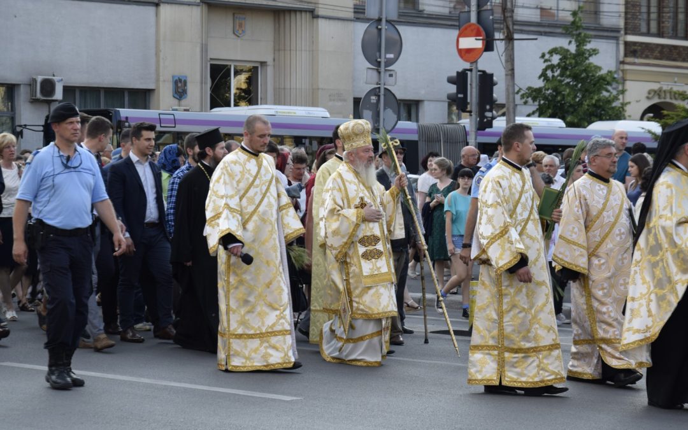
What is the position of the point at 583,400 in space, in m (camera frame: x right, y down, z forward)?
(1.70, 1.31, 8.27)

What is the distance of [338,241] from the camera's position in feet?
32.1

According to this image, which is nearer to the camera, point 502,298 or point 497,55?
point 502,298

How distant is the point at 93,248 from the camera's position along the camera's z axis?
9391 mm

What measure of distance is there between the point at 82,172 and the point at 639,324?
4.12 meters

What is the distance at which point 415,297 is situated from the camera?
15.6 metres

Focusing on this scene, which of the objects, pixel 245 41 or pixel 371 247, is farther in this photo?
pixel 245 41

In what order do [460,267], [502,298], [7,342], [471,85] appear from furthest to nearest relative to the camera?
[471,85]
[460,267]
[7,342]
[502,298]

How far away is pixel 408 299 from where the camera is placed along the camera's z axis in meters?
13.9

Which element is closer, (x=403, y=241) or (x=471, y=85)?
(x=403, y=241)

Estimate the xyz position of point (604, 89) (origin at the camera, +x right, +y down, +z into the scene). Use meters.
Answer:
(7.58, -3.65, 33.97)

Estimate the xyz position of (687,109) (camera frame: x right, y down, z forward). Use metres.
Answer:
(5.53, -1.70, 18.80)

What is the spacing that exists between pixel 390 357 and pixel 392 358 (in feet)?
0.41

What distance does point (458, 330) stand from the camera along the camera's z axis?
12.6m

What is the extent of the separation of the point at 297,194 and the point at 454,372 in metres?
3.46

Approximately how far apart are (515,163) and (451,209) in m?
5.64

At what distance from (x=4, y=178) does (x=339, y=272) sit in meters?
4.71

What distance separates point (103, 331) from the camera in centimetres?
1033

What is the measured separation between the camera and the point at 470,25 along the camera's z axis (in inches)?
727

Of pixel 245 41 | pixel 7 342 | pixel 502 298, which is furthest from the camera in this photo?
pixel 245 41

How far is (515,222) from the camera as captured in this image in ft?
28.0

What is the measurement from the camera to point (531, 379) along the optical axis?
8.33 m

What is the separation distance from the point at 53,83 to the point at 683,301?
22.8m
